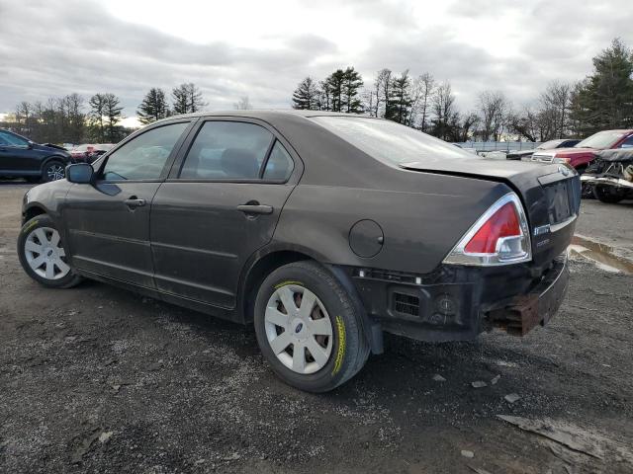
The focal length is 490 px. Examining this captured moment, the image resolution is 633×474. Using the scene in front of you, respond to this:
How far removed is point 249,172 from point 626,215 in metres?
9.21

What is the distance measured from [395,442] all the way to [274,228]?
1.25 meters

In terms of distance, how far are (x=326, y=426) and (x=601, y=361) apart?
6.20 ft

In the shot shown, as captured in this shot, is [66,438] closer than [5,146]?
Yes

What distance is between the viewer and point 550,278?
8.55 feet

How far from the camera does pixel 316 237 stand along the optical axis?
99.1 inches

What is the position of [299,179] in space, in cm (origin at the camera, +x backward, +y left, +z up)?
(-272, 10, 32)

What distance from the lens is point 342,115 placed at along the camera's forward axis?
340cm

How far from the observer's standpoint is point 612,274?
203 inches

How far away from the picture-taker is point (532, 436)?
2.30 m

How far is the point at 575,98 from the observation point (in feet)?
179

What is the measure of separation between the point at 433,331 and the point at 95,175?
3.01m

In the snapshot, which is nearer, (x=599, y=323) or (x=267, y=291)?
(x=267, y=291)

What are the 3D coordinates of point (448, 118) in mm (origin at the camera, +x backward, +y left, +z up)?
(-70938, -19246, 17372)

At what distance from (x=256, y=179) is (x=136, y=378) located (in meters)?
1.36

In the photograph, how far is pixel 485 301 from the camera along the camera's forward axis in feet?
7.27

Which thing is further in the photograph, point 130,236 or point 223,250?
point 130,236

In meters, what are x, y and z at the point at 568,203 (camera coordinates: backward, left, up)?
(-2.79, -1.44, 0.19)

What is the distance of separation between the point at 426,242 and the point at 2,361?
8.78ft

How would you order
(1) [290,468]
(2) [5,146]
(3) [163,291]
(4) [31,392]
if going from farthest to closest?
(2) [5,146] > (3) [163,291] > (4) [31,392] > (1) [290,468]

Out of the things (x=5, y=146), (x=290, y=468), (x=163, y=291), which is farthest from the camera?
(x=5, y=146)

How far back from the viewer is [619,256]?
611 cm

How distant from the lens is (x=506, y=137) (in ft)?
244
